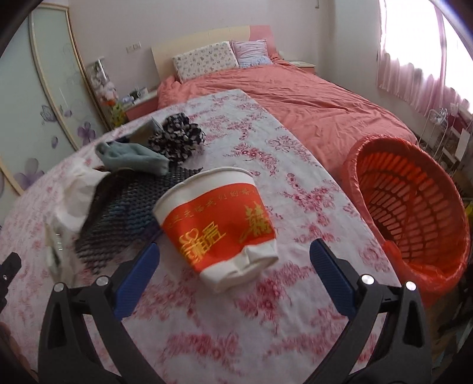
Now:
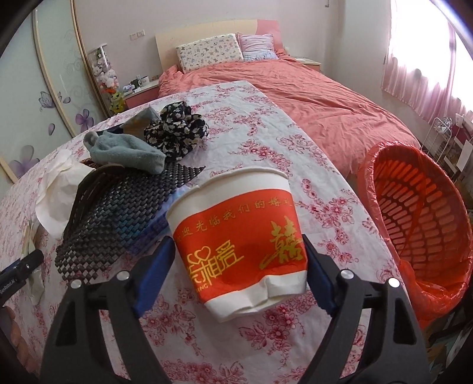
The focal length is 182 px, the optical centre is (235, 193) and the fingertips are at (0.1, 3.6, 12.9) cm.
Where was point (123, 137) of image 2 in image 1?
[131, 145]
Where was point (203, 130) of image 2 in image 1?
[200, 137]
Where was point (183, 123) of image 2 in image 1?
[182, 131]
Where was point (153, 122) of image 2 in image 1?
[156, 132]
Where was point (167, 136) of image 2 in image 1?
[169, 144]
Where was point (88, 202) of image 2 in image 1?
[102, 201]
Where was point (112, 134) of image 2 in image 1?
[120, 143]
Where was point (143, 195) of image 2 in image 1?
[151, 192]
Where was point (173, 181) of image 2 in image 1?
[176, 180]
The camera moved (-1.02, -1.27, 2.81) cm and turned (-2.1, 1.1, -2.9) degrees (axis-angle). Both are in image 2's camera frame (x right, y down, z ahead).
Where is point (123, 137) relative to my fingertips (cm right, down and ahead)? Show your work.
Match in image 1: (131, 145)
Lens distortion: too large to triangulate
Estimated depth ≈ 16.6 cm
Right of the camera ≈ -12.3 cm
Down from the camera ≈ -6.1 cm
Offset = (right, down, depth) - fingertips = (-12.3, -6.1, 16.6) - (0.1, 3.6, 12.9) = (-12.4, -9.7, 3.7) cm
Between the fingers? no
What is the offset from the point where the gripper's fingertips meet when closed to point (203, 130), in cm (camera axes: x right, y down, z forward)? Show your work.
Match in image 1: (200, 137)
Lens distortion: small
With the camera's turn undone = (200, 137) rotated by (2.1, -1.1, 2.9) degrees = (199, 128)
Parallax in x = 199 - 203 = -4 px, too small to triangulate
Estimated depth ≈ 18.9 cm
Right of the camera ≈ -3.5 cm
Down from the camera ≈ -6.9 cm
Offset = (right, down, depth) - fingertips = (-3.5, -6.9, 18.9) - (0.1, 3.6, 12.9) = (-3.6, -10.5, 6.0) cm
Between the fingers? no
